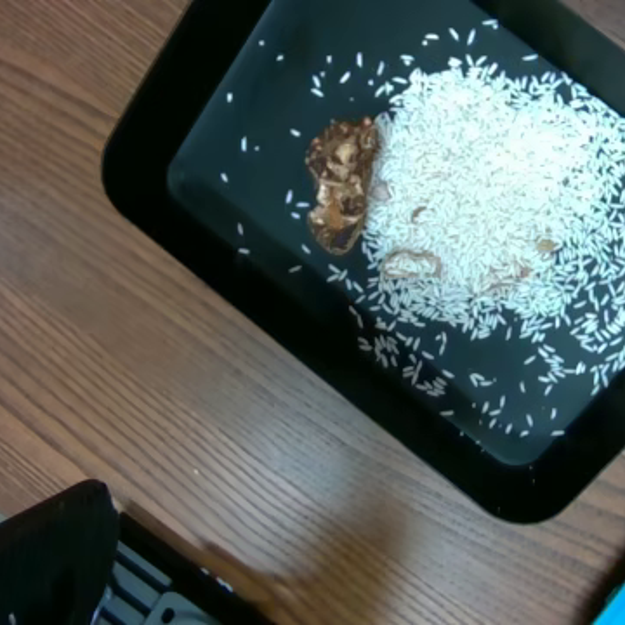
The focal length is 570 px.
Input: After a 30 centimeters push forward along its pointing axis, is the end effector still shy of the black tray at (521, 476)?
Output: no
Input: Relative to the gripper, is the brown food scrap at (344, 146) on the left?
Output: yes
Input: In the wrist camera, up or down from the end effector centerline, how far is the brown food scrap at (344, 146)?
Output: 2.8 centimeters up
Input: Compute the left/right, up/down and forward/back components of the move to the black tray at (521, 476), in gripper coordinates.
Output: 6.9 centimeters to the right, then 12.9 centimeters down, then 15.2 centimeters forward
